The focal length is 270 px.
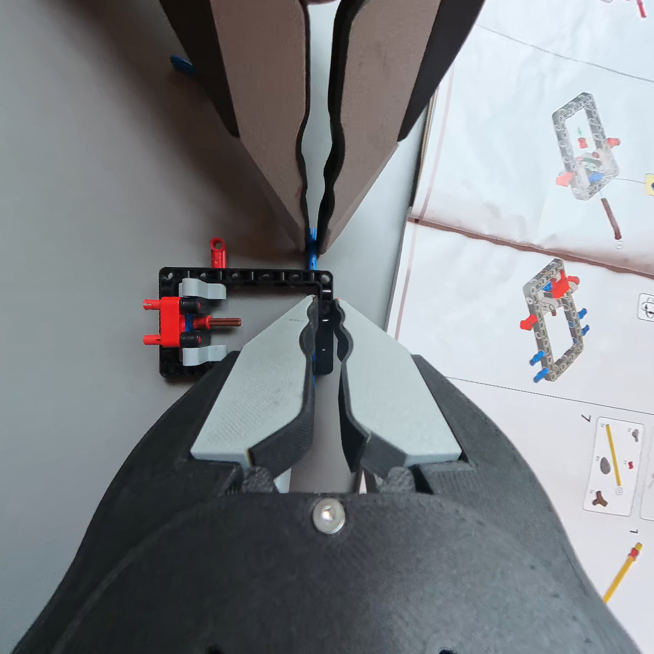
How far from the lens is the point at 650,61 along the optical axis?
6.88 inches

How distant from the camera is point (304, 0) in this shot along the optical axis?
0.241ft

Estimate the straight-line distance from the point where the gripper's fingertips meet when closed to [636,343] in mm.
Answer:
190

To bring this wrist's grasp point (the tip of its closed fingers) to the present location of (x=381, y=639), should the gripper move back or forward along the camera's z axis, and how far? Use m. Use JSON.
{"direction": "back", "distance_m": 0.115}

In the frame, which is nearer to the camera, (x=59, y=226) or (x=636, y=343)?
(x=59, y=226)

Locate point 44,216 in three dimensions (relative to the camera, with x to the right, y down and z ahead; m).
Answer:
(-0.148, -0.058, 0.144)

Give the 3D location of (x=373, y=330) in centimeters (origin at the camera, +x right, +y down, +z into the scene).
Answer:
(1.8, 0.1, 10.9)

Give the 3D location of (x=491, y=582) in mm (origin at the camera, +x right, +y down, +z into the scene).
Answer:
(25, 39, 42)

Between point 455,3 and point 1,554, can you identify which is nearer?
point 455,3

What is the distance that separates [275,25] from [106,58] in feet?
0.471

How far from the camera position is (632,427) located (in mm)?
164

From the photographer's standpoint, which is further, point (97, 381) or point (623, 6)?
point (623, 6)

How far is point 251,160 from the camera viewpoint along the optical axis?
0.105 meters

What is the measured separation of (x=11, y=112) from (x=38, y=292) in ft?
0.316

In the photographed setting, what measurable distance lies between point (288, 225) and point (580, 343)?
0.182m

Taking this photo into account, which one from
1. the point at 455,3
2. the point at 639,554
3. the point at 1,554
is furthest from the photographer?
the point at 639,554

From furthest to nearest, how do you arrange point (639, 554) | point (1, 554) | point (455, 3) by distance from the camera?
point (639, 554), point (1, 554), point (455, 3)

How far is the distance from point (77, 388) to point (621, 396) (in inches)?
12.08

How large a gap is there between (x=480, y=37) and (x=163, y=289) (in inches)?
9.33

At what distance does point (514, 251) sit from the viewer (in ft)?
0.532

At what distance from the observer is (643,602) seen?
0.161 metres

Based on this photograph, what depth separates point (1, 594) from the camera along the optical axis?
13.5 cm

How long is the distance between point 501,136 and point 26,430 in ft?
1.002

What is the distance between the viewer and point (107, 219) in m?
0.147

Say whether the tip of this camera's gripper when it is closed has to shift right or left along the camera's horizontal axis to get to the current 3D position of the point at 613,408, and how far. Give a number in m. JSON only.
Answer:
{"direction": "right", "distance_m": 0.171}

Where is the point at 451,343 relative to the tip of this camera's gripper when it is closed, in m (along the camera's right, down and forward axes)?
(0.072, 0.024, 0.004)

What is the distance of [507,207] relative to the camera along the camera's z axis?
6.20 inches
